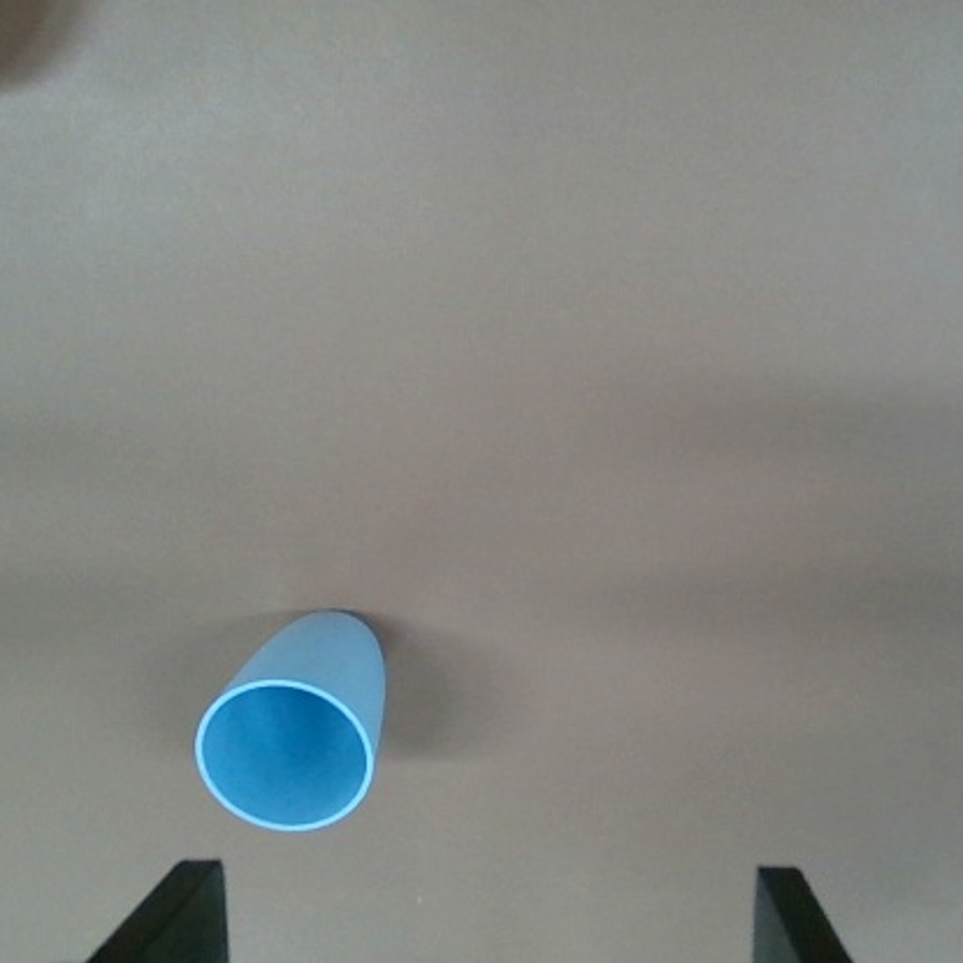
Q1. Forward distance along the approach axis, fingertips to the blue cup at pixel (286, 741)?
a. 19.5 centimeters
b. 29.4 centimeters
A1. b. 29.4 centimeters

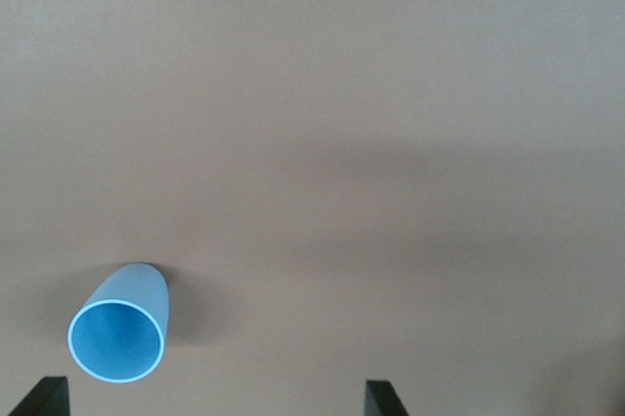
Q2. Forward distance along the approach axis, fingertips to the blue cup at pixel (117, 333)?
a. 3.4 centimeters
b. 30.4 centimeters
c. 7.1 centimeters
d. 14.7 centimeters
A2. b. 30.4 centimeters

